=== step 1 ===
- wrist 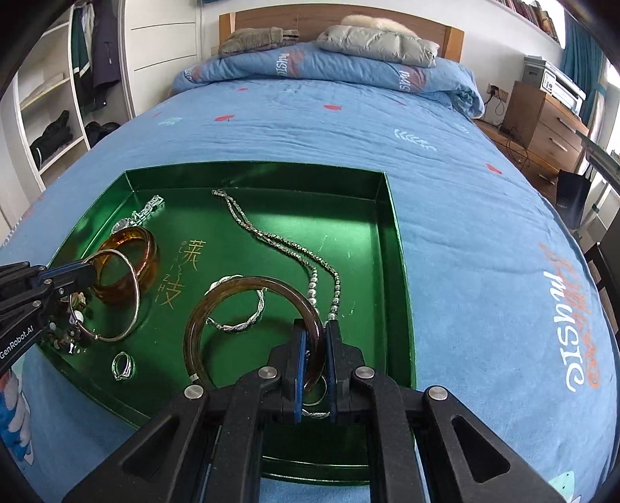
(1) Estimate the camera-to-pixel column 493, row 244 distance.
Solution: Its depth is about 20.4 centimeters.
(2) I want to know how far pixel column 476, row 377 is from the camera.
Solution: Maybe 12.0 centimeters.
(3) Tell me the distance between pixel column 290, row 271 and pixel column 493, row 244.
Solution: approx 21.4 centimeters
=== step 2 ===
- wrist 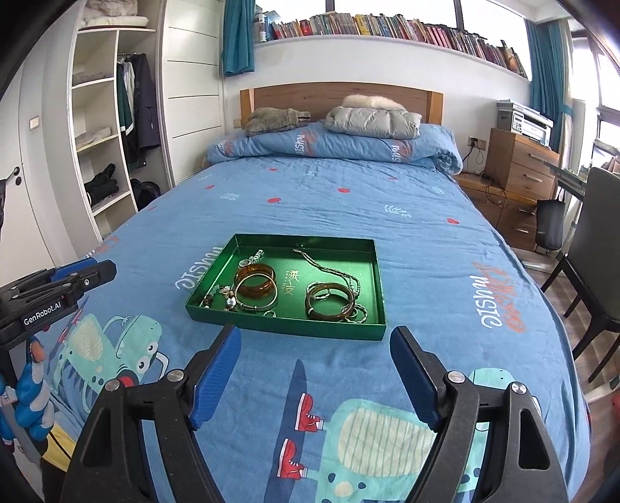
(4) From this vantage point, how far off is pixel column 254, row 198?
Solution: Around 77.0 centimeters.
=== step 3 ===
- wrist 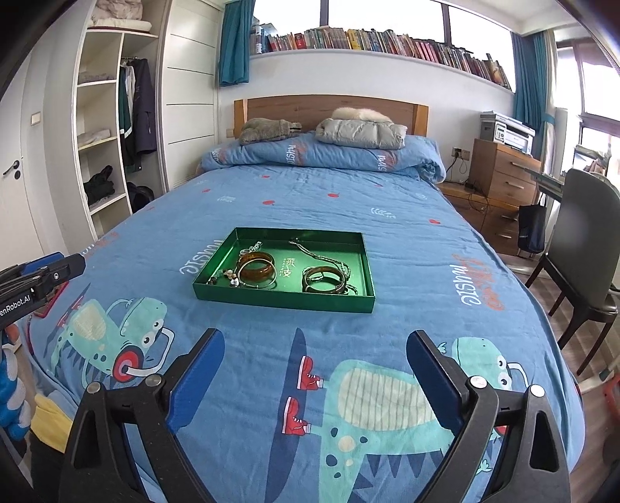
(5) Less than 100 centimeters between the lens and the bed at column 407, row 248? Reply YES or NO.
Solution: YES.
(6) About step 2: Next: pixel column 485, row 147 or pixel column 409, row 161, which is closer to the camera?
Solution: Looks like pixel column 409, row 161.
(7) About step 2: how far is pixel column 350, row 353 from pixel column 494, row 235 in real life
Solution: Roughly 62.5 centimeters.
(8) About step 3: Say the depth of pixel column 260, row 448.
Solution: Roughly 19.6 centimeters from the viewpoint.
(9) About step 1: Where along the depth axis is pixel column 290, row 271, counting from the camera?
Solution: Maybe 16.5 centimeters.
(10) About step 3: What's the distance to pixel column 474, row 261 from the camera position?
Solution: The camera is 51.7 centimeters from pixel column 474, row 261.
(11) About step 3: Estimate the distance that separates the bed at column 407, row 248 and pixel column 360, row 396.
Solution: Approximately 40.1 centimeters.
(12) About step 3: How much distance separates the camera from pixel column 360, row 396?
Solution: Approximately 25.6 centimeters.
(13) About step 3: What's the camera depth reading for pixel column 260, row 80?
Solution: Approximately 152.6 centimeters.
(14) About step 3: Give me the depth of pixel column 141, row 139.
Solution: Estimated at 106.1 centimeters.
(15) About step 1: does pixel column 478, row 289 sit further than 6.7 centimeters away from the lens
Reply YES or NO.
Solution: YES.
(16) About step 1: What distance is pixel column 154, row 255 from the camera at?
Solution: It's about 15.7 centimeters away.
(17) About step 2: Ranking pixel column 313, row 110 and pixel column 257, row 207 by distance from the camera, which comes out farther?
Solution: Pixel column 313, row 110 is further away.
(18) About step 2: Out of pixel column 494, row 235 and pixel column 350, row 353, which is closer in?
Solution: Should be pixel column 350, row 353.
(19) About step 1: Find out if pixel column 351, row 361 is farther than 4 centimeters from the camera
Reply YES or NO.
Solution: YES.
